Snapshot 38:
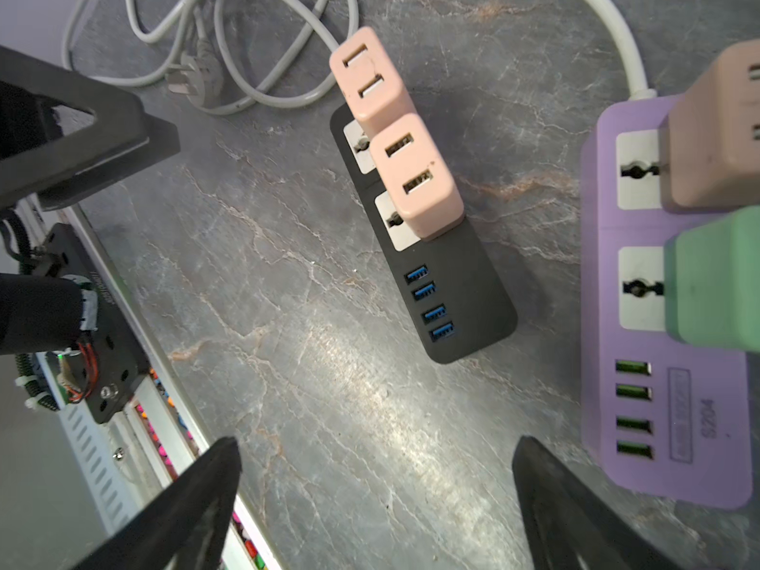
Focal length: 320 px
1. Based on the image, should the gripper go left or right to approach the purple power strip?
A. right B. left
A
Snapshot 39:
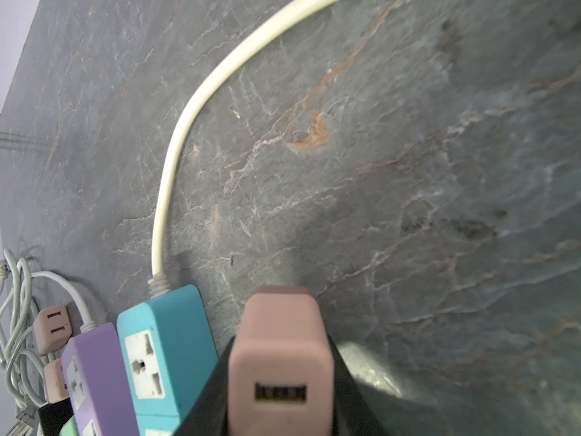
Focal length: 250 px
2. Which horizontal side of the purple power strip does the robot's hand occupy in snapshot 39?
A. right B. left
A
